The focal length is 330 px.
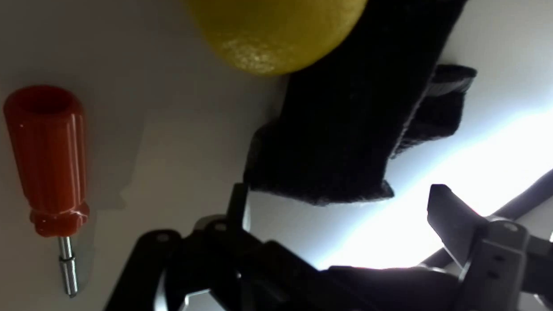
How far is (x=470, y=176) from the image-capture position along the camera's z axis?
0.315 m

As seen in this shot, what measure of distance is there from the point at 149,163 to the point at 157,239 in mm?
104

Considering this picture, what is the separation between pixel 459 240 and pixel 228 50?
119 mm

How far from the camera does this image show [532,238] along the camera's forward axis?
4.47 inches

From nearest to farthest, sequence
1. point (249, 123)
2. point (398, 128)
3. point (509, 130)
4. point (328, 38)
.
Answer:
point (328, 38)
point (398, 128)
point (249, 123)
point (509, 130)

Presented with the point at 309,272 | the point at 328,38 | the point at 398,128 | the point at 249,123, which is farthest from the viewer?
the point at 249,123

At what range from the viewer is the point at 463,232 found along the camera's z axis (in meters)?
0.130

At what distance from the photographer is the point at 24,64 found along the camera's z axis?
0.477 feet

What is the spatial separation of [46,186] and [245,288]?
12.1 centimetres

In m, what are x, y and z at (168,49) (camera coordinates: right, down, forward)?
(-0.052, -0.051, 0.158)

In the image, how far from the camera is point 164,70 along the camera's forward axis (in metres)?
0.165

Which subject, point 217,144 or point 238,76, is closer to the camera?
point 238,76

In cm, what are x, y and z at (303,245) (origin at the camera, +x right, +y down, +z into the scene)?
(2.6, 8.6, 31.2)

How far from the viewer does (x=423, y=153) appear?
0.271m

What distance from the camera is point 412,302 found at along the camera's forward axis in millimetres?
83

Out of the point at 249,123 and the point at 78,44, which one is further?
the point at 249,123

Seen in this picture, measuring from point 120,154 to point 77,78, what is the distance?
4.9 centimetres

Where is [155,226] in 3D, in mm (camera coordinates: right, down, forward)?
(-88, 52, 237)

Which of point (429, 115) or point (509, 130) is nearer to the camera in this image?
point (429, 115)

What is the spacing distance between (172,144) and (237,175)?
0.170ft

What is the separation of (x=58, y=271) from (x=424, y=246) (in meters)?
0.330

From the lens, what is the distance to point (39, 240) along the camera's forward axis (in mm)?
214

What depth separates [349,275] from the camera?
0.094 meters
